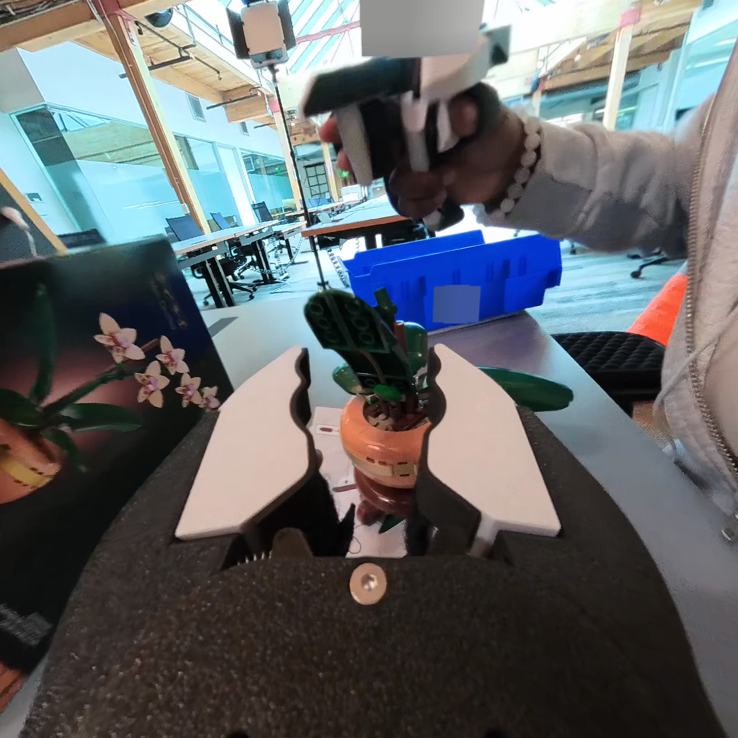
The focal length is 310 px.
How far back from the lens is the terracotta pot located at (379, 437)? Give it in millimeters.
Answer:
174 mm
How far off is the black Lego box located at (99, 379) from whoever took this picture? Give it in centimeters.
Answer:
20.8 cm
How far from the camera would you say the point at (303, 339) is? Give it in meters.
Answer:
0.523 m
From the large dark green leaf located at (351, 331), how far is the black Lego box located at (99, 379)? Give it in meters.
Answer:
0.194 m
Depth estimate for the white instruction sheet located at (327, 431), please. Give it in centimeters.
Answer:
29.9 cm
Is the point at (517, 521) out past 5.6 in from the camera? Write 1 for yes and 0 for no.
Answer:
0
